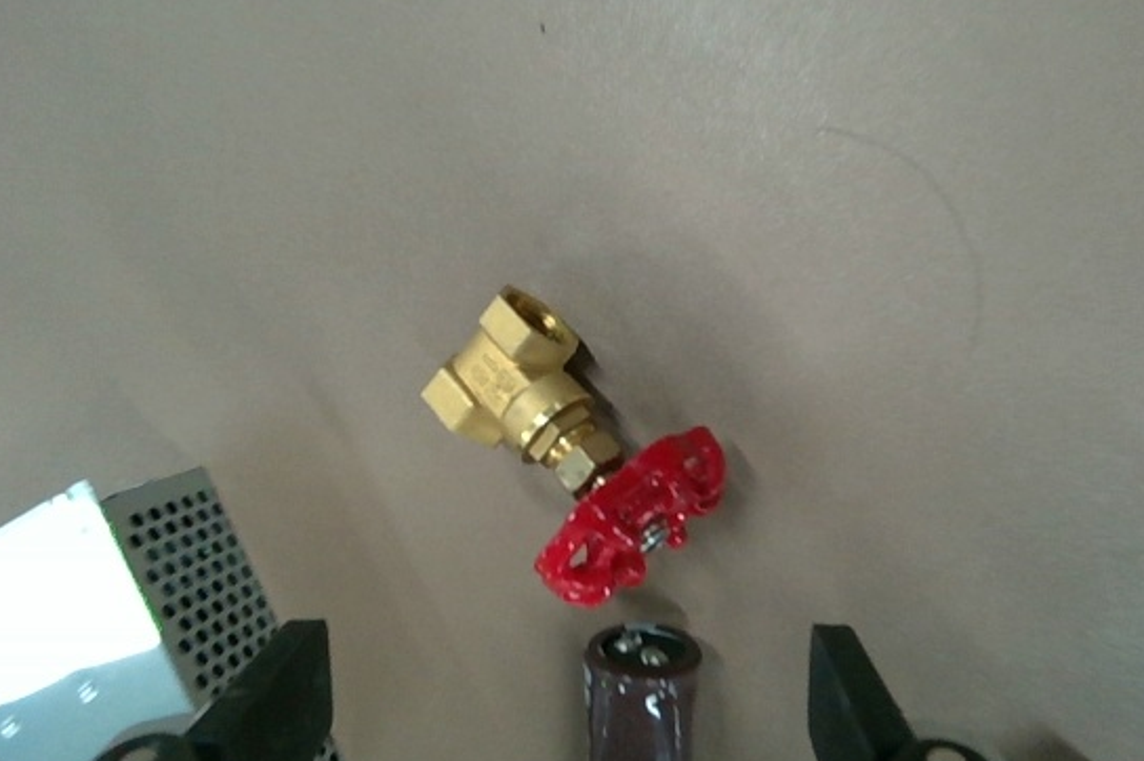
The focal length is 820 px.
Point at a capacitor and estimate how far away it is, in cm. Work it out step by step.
Location: (640, 741)
Edge pixels: (589, 738), (690, 738)
Apparent size = 690 - 589 = 101 px
Real size ~ 2.5 cm
Depth = focal length * real size / apparent size = 820 * 2.5 / 101 = 20.3 cm
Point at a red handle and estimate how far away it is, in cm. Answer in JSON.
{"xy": [610, 530], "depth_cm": 16.9}
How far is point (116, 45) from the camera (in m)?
0.241
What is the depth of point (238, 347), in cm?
24.2
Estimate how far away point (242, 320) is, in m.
0.241
